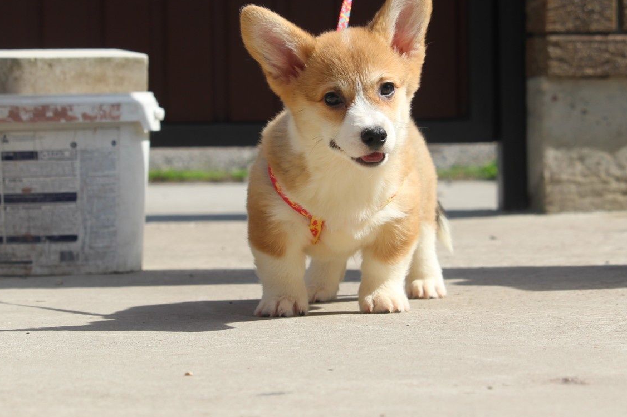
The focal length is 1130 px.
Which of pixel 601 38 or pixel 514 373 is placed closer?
pixel 514 373

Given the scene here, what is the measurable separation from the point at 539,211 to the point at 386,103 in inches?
142

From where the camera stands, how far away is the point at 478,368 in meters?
2.20

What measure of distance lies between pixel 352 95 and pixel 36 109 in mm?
1538

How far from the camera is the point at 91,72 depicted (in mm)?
4079

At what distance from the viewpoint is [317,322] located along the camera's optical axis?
2887mm

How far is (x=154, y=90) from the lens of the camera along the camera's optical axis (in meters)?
6.42

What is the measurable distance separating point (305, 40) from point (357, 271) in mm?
1540

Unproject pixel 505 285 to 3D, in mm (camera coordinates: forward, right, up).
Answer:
(3558, 604, -243)

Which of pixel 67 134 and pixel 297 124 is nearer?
pixel 297 124

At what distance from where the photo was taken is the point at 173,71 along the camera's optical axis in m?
6.42

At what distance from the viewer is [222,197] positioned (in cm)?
847

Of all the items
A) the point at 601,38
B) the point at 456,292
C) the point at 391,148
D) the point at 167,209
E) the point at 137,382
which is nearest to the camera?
the point at 137,382

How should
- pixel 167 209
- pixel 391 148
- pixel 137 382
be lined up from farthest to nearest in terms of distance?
1. pixel 167 209
2. pixel 391 148
3. pixel 137 382

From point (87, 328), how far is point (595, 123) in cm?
409

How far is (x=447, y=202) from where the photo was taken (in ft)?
24.2

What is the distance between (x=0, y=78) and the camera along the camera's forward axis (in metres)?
4.04

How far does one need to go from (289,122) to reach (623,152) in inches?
143

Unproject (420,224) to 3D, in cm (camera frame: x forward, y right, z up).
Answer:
(329, 31, -5)

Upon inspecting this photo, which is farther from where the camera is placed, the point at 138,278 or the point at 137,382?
the point at 138,278

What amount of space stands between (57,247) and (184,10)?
269 centimetres

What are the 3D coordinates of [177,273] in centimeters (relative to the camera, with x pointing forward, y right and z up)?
(415, -50, -24)

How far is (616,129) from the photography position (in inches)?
246
